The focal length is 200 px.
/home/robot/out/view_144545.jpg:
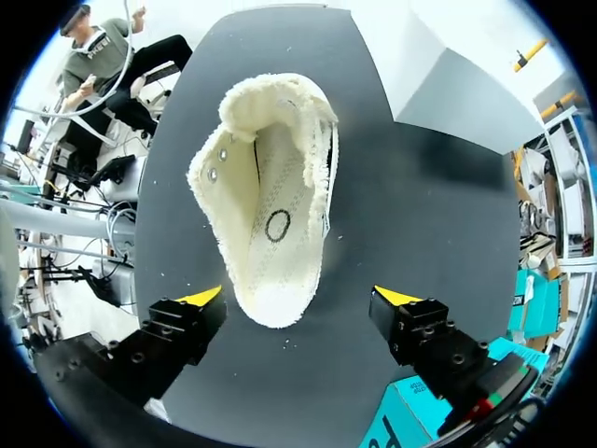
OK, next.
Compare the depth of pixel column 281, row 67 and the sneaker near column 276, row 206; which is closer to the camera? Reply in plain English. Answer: The sneaker near column 276, row 206, it seems.
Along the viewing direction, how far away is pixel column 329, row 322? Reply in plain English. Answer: About 192 millimeters.
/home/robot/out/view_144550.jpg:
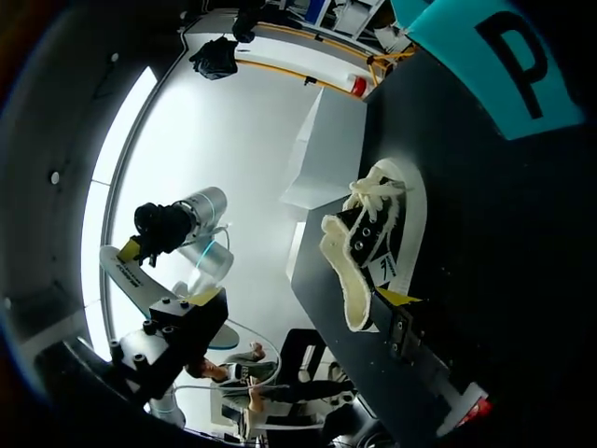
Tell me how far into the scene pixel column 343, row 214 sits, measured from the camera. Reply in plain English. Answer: It's 241 millimeters away.
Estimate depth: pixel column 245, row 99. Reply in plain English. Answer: That's 1530 millimeters.
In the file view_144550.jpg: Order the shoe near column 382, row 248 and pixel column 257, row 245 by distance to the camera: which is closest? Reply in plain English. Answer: That's the shoe near column 382, row 248.
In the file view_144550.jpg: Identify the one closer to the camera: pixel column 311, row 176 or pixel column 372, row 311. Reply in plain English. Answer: Pixel column 372, row 311, I think.
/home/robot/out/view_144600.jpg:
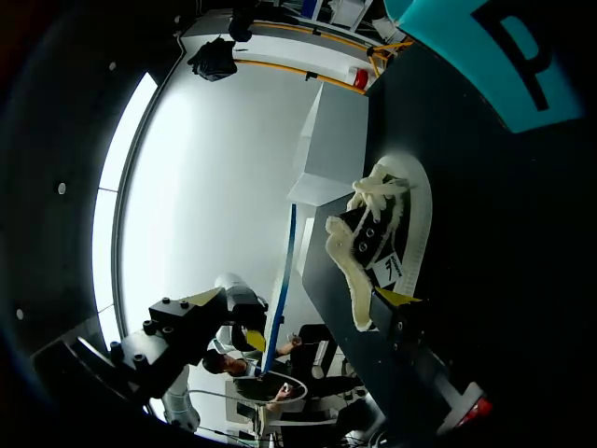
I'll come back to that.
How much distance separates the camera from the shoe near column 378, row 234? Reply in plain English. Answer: Estimated at 214 millimeters.
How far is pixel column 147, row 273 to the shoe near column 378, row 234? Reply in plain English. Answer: ~2059 millimeters
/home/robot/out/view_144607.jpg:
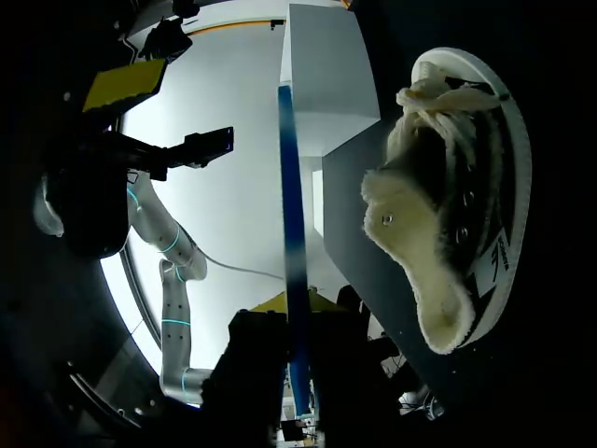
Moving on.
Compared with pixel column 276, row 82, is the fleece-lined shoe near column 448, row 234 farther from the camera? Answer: No.
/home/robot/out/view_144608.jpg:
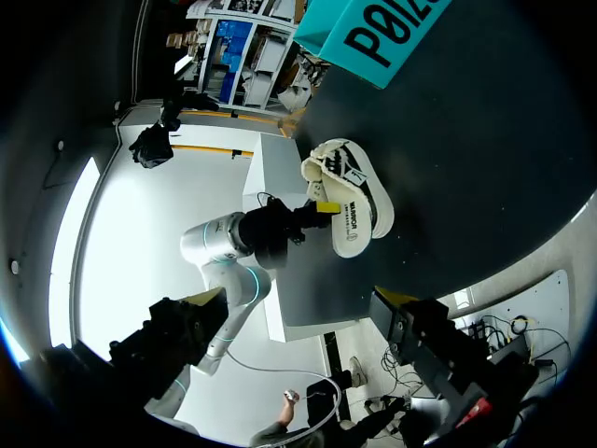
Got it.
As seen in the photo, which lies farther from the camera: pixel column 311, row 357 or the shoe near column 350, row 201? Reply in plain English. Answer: Probably pixel column 311, row 357.
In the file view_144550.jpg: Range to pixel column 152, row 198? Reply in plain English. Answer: I'd say 1394 millimeters.
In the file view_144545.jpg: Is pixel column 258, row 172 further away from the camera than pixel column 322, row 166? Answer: Yes.
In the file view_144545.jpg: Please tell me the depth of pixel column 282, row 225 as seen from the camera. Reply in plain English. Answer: Roughly 194 millimeters from the viewpoint.
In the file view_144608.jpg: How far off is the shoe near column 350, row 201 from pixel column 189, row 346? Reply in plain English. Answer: approx 303 millimeters
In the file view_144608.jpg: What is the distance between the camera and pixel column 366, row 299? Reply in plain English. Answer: Somewhere near 348 millimeters.
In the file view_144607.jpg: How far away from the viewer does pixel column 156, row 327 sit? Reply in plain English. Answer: I'd say 1638 millimeters.
